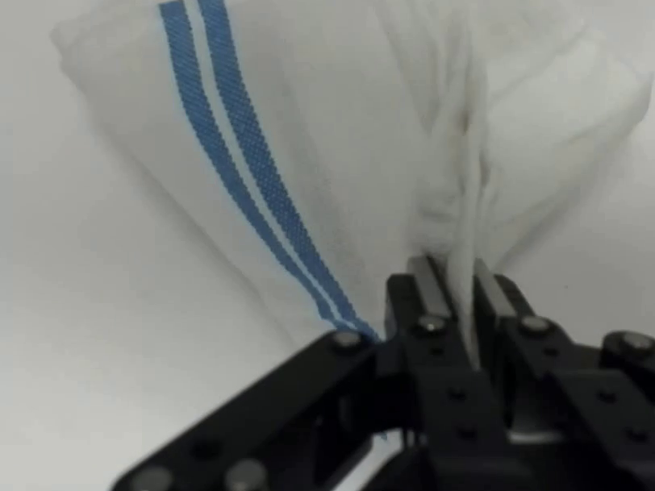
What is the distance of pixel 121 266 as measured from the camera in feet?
0.930

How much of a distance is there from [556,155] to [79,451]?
0.257 m

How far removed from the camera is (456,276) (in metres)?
0.154

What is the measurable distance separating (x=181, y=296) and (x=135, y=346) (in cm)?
3.3

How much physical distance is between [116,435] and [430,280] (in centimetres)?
20.4

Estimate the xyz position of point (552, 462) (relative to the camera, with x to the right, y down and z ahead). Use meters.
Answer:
(0.035, 0.034, 0.093)

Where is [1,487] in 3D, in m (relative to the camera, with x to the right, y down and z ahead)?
(-0.160, 0.119, 0.296)

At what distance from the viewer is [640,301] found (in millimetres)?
280

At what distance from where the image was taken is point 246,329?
0.285 meters

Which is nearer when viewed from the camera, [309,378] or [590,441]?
[590,441]

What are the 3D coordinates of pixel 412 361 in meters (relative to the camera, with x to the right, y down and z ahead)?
(0.017, 0.023, 0.118)

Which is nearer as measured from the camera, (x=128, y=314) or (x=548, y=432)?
(x=548, y=432)

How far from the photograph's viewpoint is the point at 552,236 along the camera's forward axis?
0.278 m

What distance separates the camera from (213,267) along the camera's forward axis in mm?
282

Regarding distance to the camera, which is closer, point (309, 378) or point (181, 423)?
point (309, 378)

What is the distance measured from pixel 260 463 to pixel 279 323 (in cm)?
19.0

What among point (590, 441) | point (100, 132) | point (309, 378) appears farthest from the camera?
point (100, 132)

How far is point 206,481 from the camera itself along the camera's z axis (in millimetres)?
87

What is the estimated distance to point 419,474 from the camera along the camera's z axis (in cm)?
9.1

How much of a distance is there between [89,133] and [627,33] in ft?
0.831

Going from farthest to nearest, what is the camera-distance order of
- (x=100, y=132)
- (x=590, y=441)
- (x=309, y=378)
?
1. (x=100, y=132)
2. (x=309, y=378)
3. (x=590, y=441)

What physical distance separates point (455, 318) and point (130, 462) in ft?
0.723

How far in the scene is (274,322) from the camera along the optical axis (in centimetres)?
28.3
